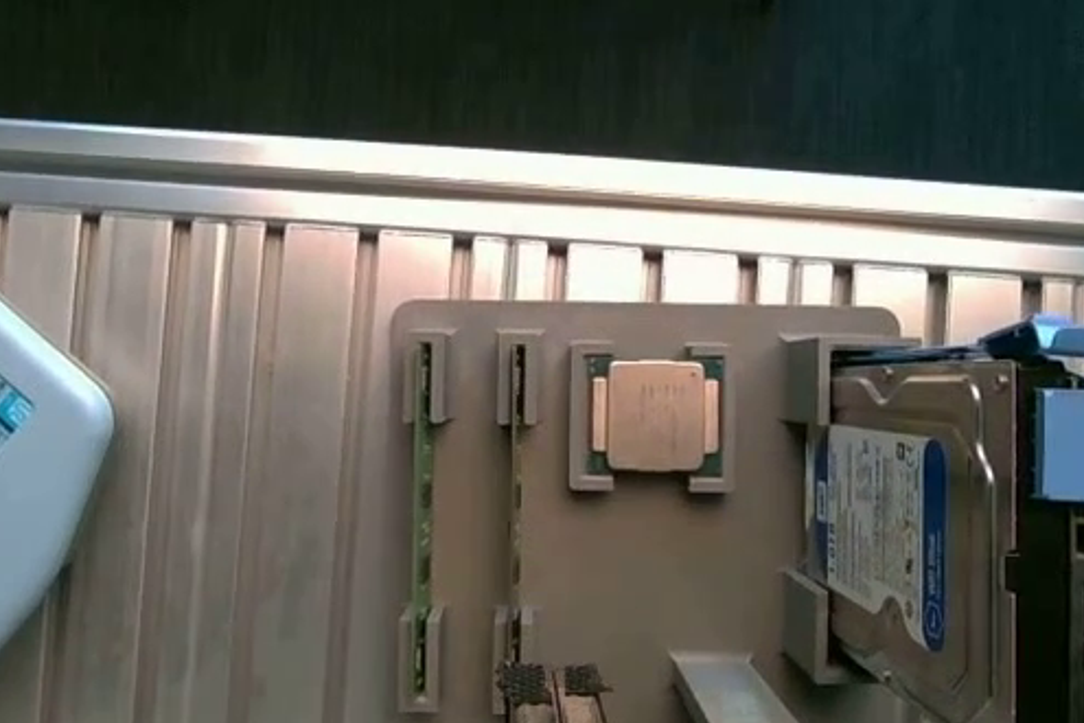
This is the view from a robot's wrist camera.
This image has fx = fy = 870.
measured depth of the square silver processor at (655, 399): 33.8 centimeters.
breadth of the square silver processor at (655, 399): 4.4 centimeters.
